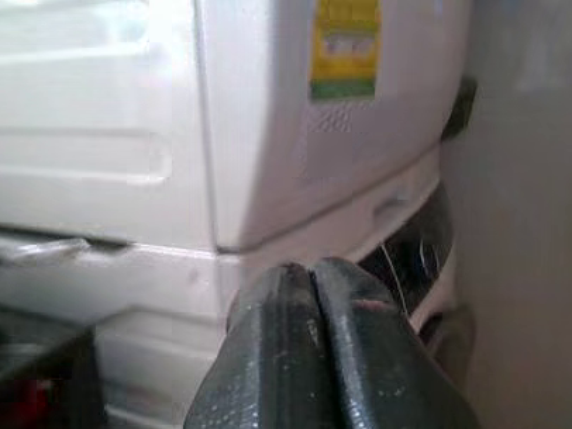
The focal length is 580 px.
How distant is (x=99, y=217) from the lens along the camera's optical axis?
1.290 ft

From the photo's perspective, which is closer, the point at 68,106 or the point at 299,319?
the point at 299,319

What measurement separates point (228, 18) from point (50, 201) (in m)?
0.20

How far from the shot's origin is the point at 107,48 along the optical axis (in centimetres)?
35.6

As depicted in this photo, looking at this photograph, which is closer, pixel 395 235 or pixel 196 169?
pixel 196 169

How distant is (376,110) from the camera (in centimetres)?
43.6

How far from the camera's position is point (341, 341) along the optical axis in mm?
69

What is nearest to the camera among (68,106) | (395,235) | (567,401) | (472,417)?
(472,417)

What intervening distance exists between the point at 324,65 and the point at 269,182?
80mm

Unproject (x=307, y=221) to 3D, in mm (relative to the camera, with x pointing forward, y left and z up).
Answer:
(398, -15, -5)

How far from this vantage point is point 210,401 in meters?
0.06

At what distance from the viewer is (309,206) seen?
15.43 inches

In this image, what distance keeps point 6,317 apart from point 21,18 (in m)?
0.20

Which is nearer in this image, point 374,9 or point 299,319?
point 299,319

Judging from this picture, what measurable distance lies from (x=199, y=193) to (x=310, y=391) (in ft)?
0.96

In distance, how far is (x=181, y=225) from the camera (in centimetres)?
36.1

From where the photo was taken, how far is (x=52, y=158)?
1.319 feet

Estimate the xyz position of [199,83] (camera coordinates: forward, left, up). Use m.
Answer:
(0.330, 0.050, 0.075)

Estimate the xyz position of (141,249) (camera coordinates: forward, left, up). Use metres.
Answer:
(0.376, 0.097, -0.024)

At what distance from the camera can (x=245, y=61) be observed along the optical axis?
0.31 m

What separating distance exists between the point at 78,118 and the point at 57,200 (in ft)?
0.22

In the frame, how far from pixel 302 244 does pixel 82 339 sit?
6.34 inches

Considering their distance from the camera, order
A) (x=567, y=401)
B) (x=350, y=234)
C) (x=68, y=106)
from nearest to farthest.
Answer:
(x=68, y=106), (x=350, y=234), (x=567, y=401)
